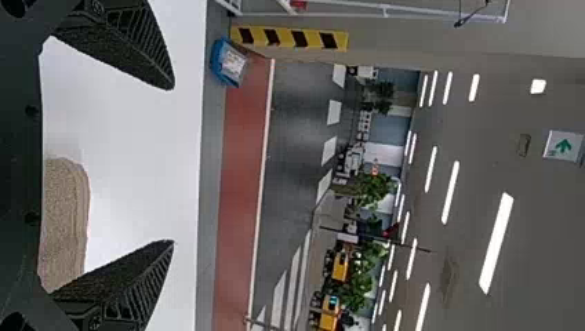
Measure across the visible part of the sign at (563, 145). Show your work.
True span ≈ 20.6 cm
Opposite edges: (561, 159), (565, 133)
Apparent span = √((565 - 561)² + (159 - 133)²) = 26 px
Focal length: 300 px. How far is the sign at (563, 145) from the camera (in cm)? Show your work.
Depth = focal length · true span / apparent span = 300 · 20.6 / 26 = 237.7 cm
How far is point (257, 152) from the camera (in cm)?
301.9
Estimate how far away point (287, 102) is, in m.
3.691
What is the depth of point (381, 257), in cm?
1148.4
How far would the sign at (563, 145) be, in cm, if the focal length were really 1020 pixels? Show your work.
Depth = focal length · true span / apparent span = 1020 · 20.6 / 26 = 808.2 cm
